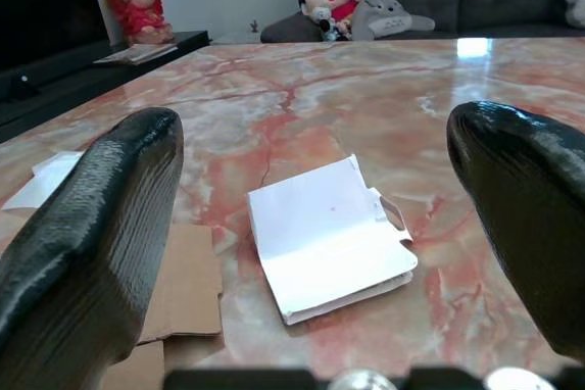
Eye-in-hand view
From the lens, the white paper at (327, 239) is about 27.6 cm away.
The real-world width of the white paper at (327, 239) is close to 10.6 cm.
